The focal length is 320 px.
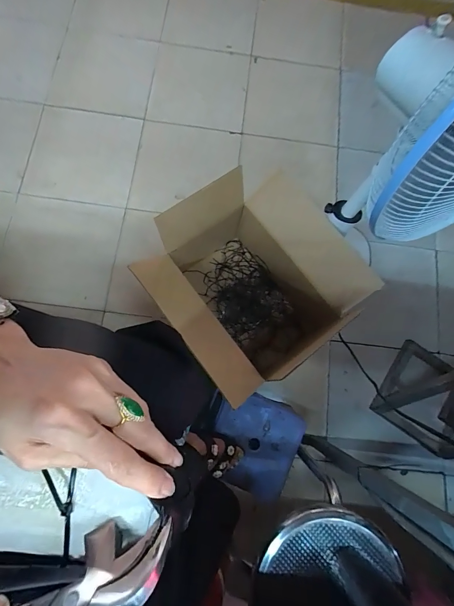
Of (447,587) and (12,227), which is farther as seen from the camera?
(12,227)

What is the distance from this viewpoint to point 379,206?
489 mm

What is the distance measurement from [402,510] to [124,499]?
0.56 m

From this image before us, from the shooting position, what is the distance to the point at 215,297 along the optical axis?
3.744ft

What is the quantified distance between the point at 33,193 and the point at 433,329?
1565 mm

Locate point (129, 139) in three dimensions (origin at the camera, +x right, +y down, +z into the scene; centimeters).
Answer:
(-39.3, -65.7, 130.0)

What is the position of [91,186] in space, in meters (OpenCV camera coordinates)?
(-0.535, -0.460, 1.280)

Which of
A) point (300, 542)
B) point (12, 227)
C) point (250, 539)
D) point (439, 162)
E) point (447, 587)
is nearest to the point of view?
point (439, 162)

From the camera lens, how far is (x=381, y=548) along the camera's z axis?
0.58 meters

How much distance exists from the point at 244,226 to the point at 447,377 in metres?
0.74

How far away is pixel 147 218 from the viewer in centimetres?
123.4

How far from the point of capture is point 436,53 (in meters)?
0.54

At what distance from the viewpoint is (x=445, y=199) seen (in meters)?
0.45

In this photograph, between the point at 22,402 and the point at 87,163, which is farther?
the point at 87,163

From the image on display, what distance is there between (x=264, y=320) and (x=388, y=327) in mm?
455

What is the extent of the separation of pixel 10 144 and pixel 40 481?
1.51m

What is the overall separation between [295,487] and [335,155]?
1.24 meters

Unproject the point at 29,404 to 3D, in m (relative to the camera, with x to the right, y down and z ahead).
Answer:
(-0.103, 0.053, 0.169)

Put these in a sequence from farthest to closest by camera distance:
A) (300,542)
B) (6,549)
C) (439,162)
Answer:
(300,542)
(439,162)
(6,549)

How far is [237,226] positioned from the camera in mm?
1133

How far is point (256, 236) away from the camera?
107.3cm

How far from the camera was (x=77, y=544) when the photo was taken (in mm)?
195

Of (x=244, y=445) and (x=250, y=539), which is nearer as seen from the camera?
(x=244, y=445)
